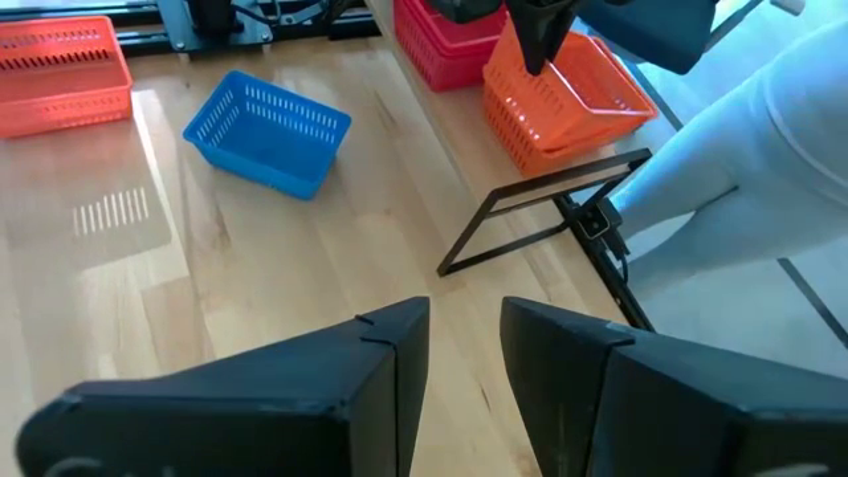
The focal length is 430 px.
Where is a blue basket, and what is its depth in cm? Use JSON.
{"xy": [266, 134], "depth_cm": 55.5}
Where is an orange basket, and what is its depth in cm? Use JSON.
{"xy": [66, 81], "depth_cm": 50.8}
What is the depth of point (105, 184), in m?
0.475
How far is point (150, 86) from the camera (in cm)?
54.7
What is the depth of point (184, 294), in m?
0.446
